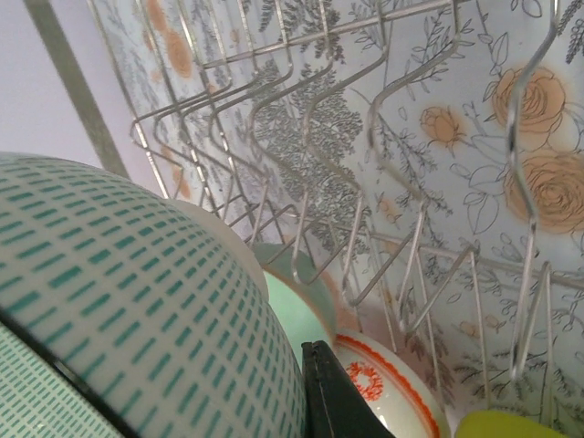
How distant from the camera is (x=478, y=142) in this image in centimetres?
18.4

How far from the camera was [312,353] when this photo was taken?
81 millimetres

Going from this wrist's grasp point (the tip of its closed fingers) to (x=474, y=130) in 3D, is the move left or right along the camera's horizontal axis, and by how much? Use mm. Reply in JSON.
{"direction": "right", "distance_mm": 85}

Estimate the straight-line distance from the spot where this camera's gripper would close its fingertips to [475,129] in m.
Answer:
0.143

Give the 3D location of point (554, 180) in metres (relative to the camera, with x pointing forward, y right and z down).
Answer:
(0.167, 0.108, -0.016)

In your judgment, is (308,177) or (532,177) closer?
(532,177)

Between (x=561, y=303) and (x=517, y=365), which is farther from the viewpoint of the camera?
(x=517, y=365)

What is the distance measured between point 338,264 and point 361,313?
0.047 metres

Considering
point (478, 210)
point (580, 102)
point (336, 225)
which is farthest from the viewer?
point (336, 225)

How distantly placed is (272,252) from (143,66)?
28.2 centimetres

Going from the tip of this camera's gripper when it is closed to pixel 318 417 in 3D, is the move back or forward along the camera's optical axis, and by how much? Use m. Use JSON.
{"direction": "back", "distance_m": 0.033}

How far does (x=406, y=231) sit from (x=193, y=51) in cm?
22.1

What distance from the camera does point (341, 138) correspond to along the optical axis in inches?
9.67

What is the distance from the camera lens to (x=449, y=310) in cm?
24.9

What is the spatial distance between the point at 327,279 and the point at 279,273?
4.51 inches

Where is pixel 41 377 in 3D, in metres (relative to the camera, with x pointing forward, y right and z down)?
(0.112, -0.074, 0.047)

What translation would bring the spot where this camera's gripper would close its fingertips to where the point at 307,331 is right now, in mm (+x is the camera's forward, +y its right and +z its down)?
(140, 12, 33)

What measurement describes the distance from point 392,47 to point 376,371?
0.194 meters

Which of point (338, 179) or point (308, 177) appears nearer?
point (338, 179)

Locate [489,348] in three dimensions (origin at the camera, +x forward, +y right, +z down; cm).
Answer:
(24.0, 11.7, 7.7)

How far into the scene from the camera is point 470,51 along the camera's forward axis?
0.549 ft

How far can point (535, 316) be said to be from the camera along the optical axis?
8.11 inches

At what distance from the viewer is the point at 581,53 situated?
141 millimetres

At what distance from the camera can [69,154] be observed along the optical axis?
43.5 cm

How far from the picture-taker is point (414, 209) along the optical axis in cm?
23.0

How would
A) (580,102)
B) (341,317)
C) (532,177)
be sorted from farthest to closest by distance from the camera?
(341,317) → (532,177) → (580,102)

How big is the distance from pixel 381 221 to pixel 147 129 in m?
0.348
